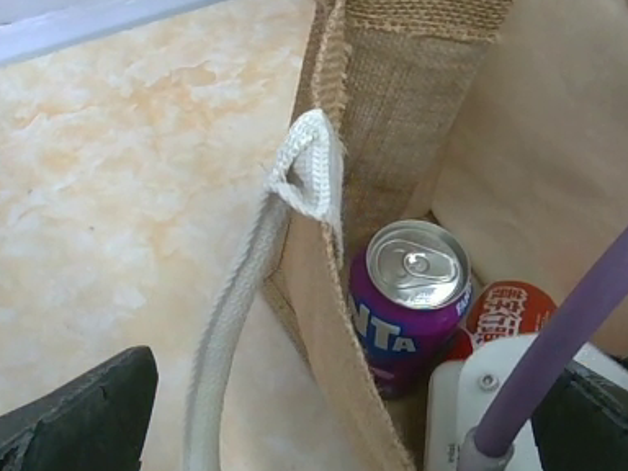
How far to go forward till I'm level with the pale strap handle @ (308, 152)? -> 5.9 centimeters
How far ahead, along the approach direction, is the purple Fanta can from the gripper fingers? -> 12.8 centimeters
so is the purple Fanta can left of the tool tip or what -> No
